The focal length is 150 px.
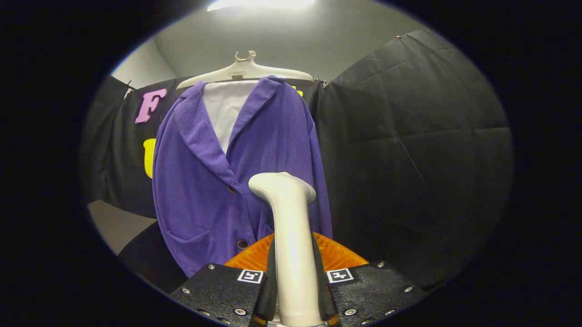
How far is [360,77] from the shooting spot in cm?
62.0

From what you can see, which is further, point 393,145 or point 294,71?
point 393,145

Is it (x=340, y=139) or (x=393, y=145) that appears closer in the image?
(x=393, y=145)

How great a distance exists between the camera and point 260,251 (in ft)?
0.299

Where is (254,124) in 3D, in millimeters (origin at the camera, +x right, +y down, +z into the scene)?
(-73, -92, 250)

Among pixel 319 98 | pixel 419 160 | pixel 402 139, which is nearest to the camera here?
pixel 419 160

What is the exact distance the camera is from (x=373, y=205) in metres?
0.566

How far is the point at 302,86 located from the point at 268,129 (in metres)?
0.216

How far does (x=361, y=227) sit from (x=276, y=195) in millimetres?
650

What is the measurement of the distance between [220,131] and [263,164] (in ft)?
0.384

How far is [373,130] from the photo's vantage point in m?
0.584

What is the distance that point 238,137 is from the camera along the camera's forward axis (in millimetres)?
245

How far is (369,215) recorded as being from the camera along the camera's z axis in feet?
1.903

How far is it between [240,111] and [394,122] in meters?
0.548

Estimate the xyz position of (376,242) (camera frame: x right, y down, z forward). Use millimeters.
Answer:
(360, 373, 512)

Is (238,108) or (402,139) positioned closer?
(238,108)

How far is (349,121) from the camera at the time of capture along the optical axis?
29.85 inches

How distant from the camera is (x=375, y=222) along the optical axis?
538mm

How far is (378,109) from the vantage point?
54.4 centimetres

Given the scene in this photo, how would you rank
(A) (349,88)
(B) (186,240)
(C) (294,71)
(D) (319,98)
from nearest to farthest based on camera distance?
(B) (186,240) → (C) (294,71) → (A) (349,88) → (D) (319,98)

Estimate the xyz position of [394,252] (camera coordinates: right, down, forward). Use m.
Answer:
(0.405, 0.387, 0.405)

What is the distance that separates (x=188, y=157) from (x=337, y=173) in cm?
78.0

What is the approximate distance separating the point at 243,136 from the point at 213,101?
0.133 m
